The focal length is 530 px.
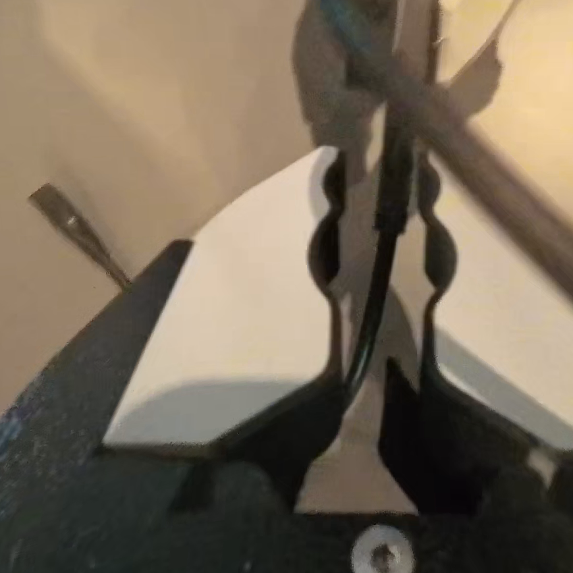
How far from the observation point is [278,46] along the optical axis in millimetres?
251

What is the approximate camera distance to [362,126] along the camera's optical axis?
0.24m

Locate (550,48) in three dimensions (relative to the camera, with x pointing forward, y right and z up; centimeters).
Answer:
(21.4, 12.3, 11.1)

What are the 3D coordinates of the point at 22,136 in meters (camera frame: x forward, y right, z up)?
(0.291, -0.132, 0.081)

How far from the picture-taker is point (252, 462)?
74 millimetres

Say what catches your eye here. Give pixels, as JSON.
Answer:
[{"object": "usb cable", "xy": [392, 209]}]

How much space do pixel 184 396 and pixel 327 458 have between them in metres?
0.19

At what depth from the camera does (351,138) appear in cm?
24.3

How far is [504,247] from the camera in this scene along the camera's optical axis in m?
0.09

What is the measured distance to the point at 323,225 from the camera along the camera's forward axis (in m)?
0.10

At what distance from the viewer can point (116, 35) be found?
27.5 cm

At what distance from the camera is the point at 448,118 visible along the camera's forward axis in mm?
88
